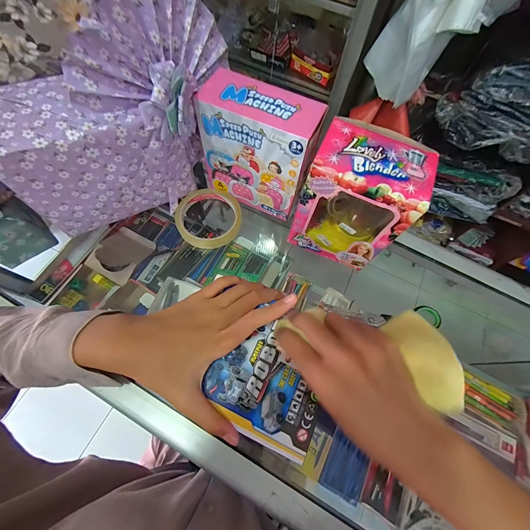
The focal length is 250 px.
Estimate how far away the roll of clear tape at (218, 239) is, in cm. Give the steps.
Opposite edges: (174, 218), (241, 218)
Actual size: about 9.6 cm
Apparent size = 241 - 174 = 67 px
Depth = focal length * actual size / apparent size = 250 * 9.6 / 67 = 35.8 cm
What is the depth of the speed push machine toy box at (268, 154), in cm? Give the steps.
Opposite edges: (194, 98), (315, 142)
Actual size: about 16.3 cm
Apparent size = sqrt((315 - 194)^2 + (142 - 98)^2) = 129 px
Depth = focal length * actual size / apparent size = 250 * 16.3 / 129 = 31.6 cm
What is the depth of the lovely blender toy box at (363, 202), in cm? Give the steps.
Opposite edges: (392, 130), (338, 263)
Actual size: about 16.7 cm
Apparent size = sqrt((392 - 338)^2 + (263 - 130)^2) = 144 px
Depth = focal length * actual size / apparent size = 250 * 16.7 / 144 = 29.0 cm
